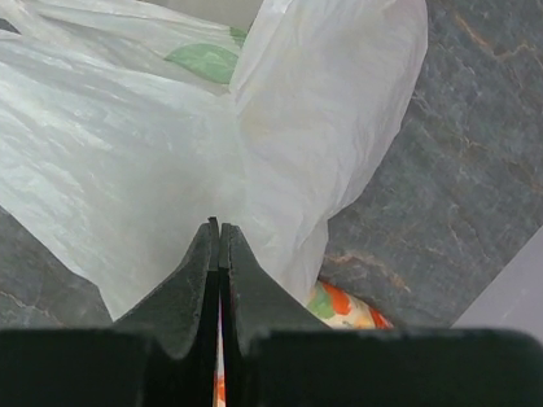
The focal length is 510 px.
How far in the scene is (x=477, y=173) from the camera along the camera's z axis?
0.565m

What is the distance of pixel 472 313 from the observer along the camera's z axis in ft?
2.027

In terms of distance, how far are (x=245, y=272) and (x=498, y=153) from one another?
21.13 inches

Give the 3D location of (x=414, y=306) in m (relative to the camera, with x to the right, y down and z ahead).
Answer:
(0.152, 0.110, 0.571)

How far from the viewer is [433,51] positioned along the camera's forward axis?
1.627 ft

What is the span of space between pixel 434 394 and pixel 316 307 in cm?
43.1

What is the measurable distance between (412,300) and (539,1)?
0.345 metres

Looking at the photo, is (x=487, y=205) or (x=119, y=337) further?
(x=487, y=205)

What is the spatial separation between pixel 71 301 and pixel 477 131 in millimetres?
434

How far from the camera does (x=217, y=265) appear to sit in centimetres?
11.0

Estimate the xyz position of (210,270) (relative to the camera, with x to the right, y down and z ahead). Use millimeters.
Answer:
(-13, 14, 105)

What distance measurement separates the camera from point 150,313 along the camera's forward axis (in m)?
0.083

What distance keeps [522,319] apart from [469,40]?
0.322m

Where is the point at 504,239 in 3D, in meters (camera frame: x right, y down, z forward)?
(0.268, 0.040, 0.611)

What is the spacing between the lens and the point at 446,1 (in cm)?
48.9

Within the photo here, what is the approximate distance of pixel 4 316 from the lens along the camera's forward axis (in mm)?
374

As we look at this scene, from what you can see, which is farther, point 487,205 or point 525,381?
point 487,205

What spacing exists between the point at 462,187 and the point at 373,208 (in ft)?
0.380

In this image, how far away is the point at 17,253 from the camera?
1.204ft

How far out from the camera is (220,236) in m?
0.132
